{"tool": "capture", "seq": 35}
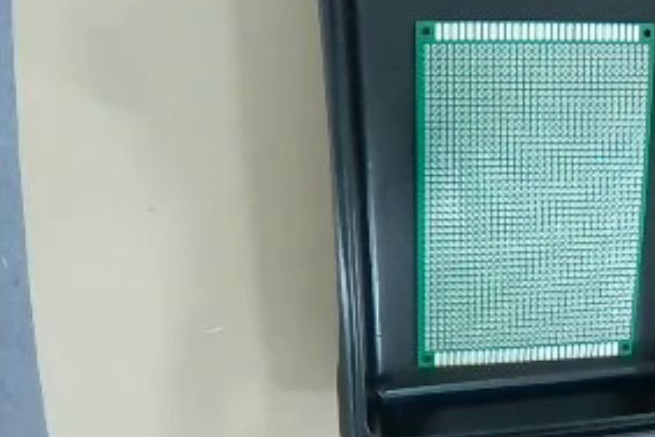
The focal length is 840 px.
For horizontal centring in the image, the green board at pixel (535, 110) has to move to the left.
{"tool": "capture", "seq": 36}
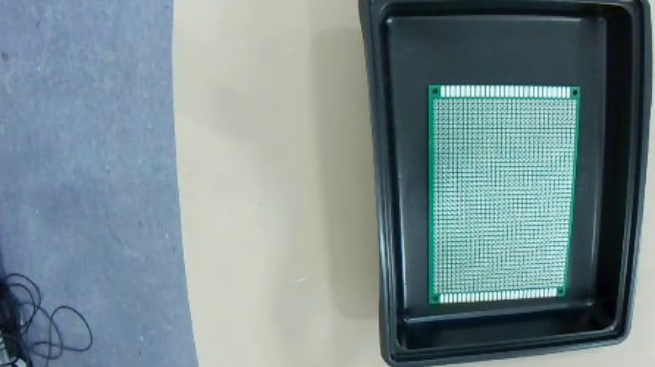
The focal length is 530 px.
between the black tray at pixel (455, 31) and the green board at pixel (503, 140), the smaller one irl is the green board.
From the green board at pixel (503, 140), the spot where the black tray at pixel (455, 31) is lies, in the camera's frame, 0.025 metres to the left, 0.050 metres up and 0.021 metres back.
